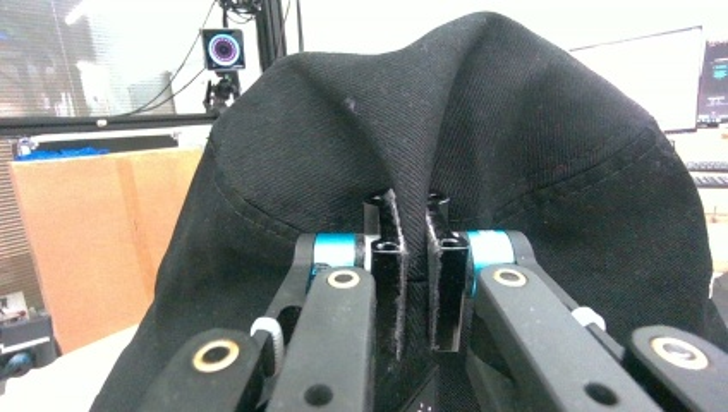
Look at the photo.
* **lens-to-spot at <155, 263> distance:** 6 ft.
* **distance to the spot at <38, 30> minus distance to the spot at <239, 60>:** 4 ft.
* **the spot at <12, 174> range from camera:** 5 ft.
